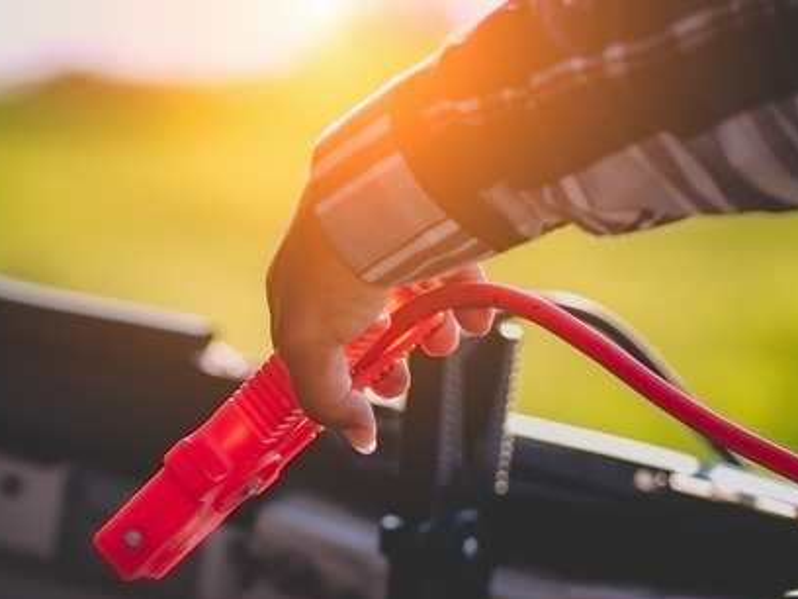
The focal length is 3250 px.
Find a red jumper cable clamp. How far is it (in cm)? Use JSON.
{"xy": [233, 459], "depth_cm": 143.6}
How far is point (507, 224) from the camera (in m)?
1.342
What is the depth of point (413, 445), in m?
1.838
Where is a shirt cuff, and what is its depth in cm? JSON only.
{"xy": [382, 204], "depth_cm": 134.9}
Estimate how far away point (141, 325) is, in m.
2.111
